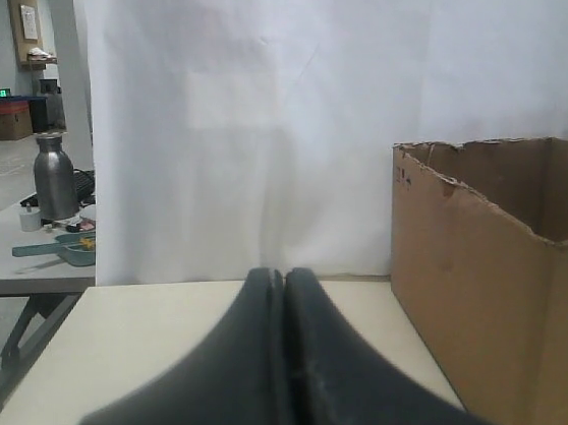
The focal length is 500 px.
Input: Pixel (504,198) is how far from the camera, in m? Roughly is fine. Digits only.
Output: 0.68
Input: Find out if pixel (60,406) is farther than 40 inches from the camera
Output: nope
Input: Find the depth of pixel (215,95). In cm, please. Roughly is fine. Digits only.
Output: 67
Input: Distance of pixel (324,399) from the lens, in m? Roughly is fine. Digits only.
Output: 0.07
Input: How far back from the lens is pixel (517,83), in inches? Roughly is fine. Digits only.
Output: 27
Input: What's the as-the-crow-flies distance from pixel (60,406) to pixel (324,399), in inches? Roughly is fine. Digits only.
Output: 20
